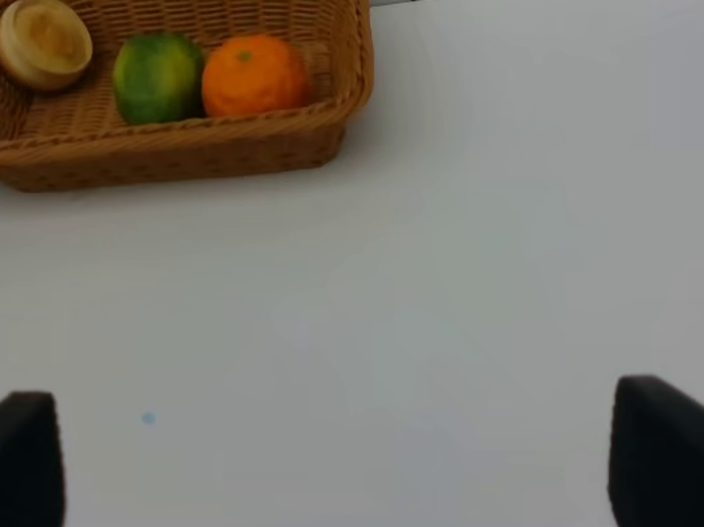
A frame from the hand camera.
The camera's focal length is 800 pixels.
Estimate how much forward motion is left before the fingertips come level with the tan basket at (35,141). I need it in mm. 395
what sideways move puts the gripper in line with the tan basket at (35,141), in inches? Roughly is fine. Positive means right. -7
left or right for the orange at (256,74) left
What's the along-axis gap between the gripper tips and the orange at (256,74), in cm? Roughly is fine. 42
